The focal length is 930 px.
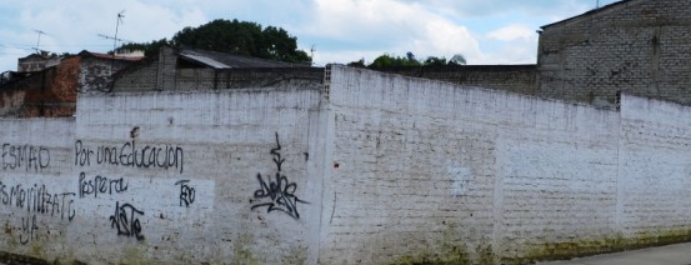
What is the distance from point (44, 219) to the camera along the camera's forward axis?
14.8 metres

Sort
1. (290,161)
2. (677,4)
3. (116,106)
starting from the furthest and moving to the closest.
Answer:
(677,4) > (116,106) > (290,161)

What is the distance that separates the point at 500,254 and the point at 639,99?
4.51 meters

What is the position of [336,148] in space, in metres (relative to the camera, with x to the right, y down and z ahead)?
(-0.10, 0.18, 10.92)

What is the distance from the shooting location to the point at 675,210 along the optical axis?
17.1m

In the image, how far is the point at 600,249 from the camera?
15.3 meters

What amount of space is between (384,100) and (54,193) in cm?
606

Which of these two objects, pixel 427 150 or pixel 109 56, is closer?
pixel 427 150

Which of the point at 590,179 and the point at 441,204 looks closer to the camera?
the point at 441,204

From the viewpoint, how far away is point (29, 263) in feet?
49.4

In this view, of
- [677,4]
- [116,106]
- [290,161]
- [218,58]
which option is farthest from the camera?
[218,58]

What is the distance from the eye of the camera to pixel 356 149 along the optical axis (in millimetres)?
11187

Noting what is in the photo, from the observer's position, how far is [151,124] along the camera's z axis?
13038mm

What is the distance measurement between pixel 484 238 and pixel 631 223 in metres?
4.19

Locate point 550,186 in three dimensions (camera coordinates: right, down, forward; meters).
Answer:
(3.12, 0.83, 14.18)

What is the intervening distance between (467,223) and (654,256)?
4.22 metres

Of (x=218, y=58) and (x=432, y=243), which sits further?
(x=218, y=58)

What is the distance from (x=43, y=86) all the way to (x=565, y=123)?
2785 cm

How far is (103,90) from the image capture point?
3691cm

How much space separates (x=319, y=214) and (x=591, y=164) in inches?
237

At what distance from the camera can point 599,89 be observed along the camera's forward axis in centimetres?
2852

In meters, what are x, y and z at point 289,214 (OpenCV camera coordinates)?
(-0.67, 0.98, 11.08)

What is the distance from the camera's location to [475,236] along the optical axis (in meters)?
12.9
